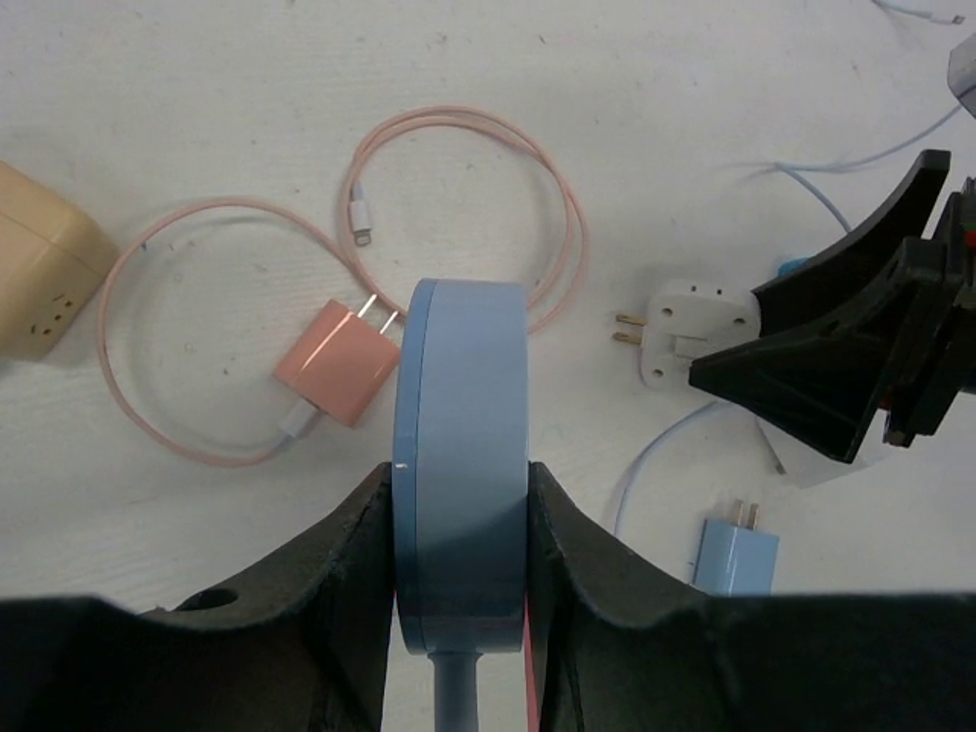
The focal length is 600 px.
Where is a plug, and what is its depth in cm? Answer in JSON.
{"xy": [343, 359], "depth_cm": 25.7}
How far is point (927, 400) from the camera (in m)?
0.23
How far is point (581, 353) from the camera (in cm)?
33.4
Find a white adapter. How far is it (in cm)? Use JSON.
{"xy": [696, 319], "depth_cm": 32.1}
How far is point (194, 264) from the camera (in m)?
0.26
